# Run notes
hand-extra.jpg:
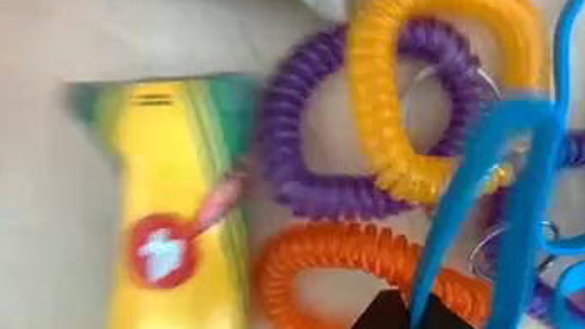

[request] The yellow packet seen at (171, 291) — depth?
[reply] ~4.8 in
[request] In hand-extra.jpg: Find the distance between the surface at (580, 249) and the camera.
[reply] ~4.9 in
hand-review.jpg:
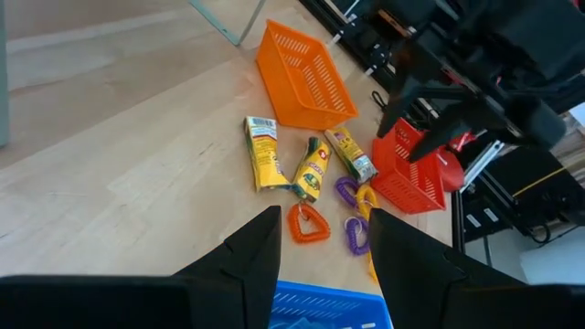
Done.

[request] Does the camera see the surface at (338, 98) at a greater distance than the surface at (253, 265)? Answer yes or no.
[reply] yes
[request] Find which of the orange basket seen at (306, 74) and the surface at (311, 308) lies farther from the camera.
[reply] the orange basket seen at (306, 74)
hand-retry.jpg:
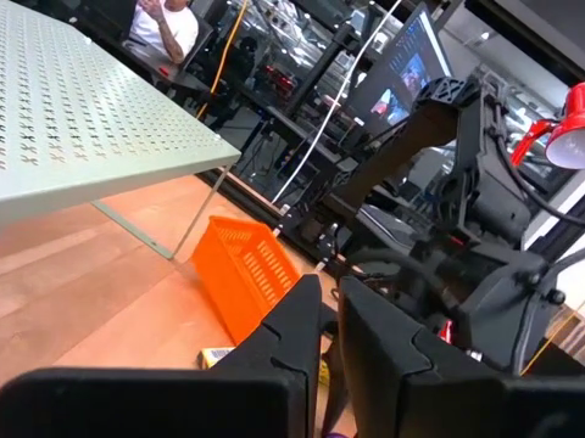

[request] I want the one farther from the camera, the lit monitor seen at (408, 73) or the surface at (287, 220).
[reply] the lit monitor seen at (408, 73)
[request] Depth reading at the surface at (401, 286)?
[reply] ~13.8 in
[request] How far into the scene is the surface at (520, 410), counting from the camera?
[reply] ~1.4 in
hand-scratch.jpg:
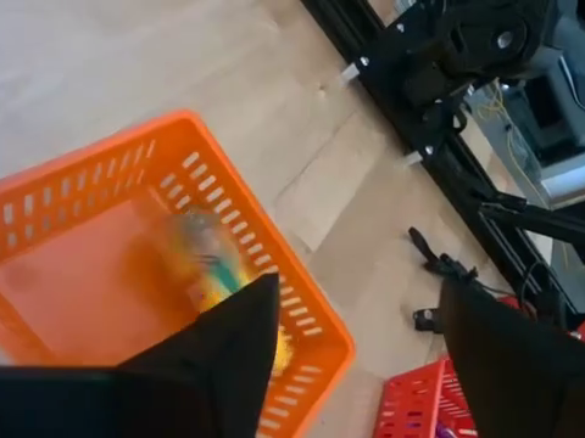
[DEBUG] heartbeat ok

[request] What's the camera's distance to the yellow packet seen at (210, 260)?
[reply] ~9.0 in
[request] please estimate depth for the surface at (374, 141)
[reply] ~18.3 in
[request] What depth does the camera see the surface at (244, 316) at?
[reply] ~3.1 in
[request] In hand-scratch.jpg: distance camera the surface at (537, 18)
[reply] ~12.3 in
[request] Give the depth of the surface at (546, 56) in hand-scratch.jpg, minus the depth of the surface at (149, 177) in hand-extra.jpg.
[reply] 7.9 in
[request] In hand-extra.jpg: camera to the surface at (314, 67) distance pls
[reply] ~5.2 in
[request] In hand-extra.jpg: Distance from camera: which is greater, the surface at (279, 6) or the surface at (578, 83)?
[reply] the surface at (279, 6)
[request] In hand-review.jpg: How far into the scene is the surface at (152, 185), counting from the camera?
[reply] ~9.5 in
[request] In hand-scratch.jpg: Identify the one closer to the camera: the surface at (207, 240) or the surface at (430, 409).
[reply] the surface at (207, 240)
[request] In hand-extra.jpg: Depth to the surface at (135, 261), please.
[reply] ~4.8 in
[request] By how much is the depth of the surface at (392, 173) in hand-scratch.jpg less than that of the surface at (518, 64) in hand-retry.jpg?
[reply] 119.0 in
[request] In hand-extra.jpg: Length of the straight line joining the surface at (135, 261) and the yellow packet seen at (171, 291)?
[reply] ~0.4 in
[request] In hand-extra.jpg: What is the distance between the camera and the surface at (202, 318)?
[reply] ~4.8 in
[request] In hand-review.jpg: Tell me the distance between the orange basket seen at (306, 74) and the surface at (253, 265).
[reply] ~19.7 in
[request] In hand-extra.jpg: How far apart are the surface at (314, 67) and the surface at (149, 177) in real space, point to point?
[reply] ~1.8 in
